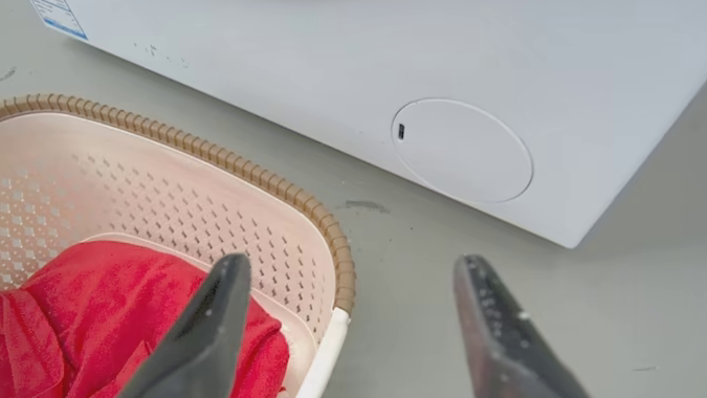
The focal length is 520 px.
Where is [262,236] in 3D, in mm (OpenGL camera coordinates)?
(-64, -26, -361)

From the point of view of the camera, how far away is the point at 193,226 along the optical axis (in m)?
0.399

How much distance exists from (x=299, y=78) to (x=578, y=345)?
1.037ft

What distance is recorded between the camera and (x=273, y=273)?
376mm

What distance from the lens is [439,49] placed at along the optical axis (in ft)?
1.125

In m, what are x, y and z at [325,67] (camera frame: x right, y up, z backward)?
(-0.022, 0.102, -0.412)

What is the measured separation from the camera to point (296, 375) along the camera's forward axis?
36.0cm

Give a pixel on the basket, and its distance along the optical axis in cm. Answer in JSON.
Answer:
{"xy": [22, 183], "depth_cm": 39.0}

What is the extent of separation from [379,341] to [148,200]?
216mm

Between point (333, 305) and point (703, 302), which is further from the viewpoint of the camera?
point (703, 302)

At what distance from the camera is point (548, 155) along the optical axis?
1.196ft

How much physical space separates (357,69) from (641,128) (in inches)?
7.68

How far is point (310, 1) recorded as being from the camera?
365 millimetres

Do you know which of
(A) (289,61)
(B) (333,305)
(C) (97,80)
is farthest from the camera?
(C) (97,80)

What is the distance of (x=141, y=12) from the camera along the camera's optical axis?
0.481m

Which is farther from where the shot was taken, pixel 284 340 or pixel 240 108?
pixel 240 108

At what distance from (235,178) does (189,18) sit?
0.192m

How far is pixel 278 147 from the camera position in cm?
52.6
